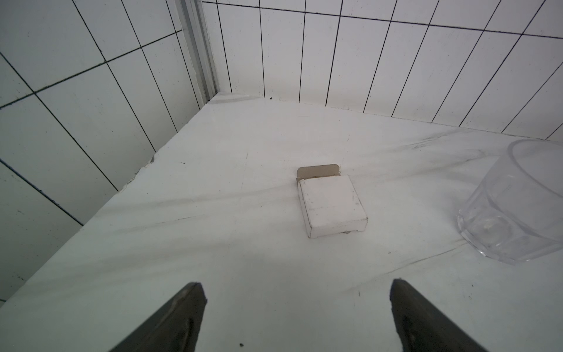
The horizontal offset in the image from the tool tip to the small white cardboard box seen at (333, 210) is 4.5 cm to the right.
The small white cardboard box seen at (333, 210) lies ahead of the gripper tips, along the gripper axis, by 10.1 cm.
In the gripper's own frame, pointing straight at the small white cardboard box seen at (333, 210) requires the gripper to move down.
